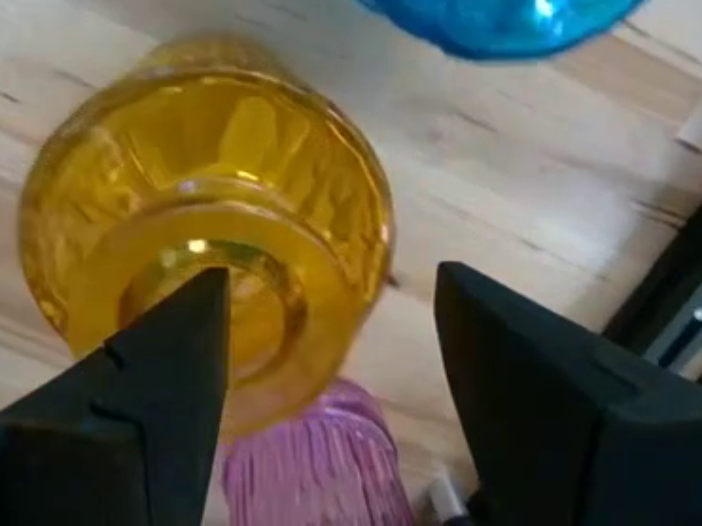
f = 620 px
Should the robot move its gripper left or right to line up with the yellow vase at x=209, y=169?
Answer:
left
Gripper should approach the yellow vase at x=209, y=169. Up or down in the image?
Answer:
up
Answer farther or closer: relative to the camera, which way must the pink ribbed vase at x=309, y=470 move to reach the yellow vase at x=209, y=169?
Answer:
closer
The direction from the yellow vase at x=209, y=169 to the pink ribbed vase at x=309, y=470 in the image: down or up?
Answer:
down
